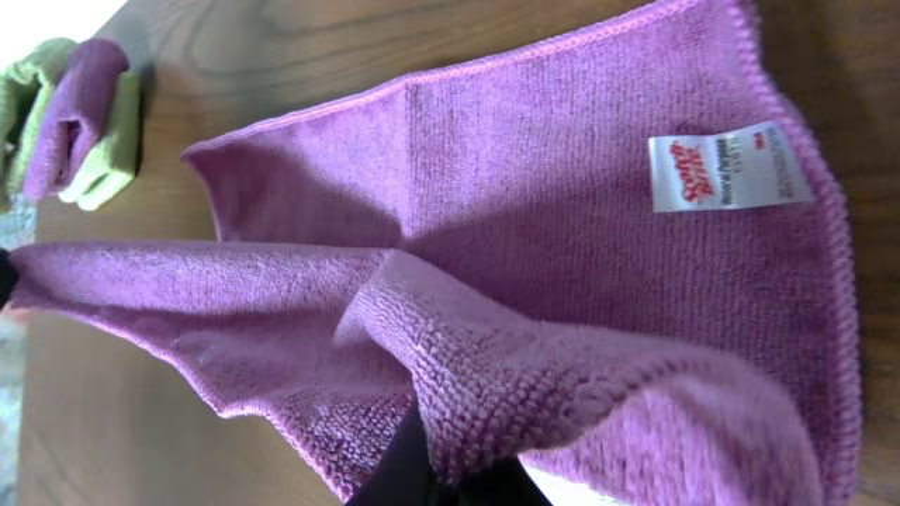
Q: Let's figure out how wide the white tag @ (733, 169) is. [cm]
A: Something like 2 cm.
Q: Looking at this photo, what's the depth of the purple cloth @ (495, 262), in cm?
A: Close to 16 cm.
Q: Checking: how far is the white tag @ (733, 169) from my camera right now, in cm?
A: Estimated at 12 cm.
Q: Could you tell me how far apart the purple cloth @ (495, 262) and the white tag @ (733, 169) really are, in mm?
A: I get 78 mm.
